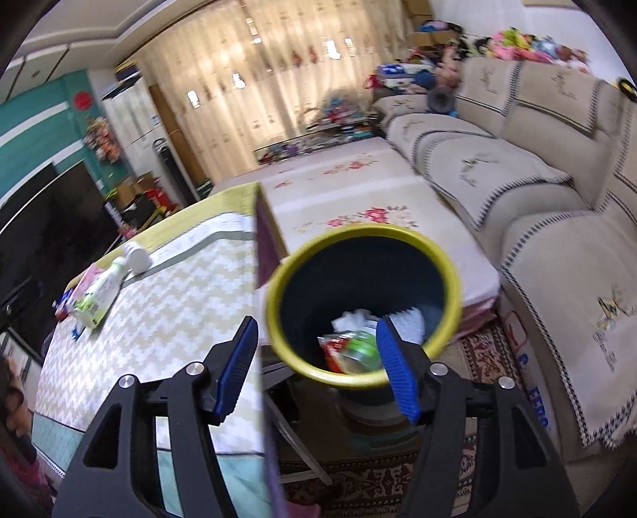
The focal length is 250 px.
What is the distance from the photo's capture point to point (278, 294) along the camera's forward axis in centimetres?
31.0

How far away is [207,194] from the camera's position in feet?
8.27

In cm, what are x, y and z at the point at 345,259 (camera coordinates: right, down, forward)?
(4.5, -0.2, 37.2)

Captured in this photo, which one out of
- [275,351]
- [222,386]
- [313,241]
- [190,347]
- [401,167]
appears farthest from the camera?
[401,167]

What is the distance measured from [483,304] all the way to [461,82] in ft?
5.90

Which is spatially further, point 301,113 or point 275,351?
point 301,113

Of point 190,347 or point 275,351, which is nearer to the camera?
point 190,347

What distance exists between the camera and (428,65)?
57.74 inches

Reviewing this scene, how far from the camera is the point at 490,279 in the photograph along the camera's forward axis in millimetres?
712

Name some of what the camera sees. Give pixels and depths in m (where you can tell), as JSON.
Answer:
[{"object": "green-labelled bottle", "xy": [97, 293]}, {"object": "bin", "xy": [278, 287], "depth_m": 0.314}]

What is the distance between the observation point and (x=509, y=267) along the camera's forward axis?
0.56m

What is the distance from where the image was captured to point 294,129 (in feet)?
8.27

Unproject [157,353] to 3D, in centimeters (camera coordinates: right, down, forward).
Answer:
(-17.8, 10.4, 21.8)

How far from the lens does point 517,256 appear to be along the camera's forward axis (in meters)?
0.53

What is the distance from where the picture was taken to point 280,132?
2534 mm

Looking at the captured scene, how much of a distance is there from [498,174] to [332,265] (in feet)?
2.54

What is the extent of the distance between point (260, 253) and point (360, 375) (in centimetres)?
46.2

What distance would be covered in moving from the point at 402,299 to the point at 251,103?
2.78 metres
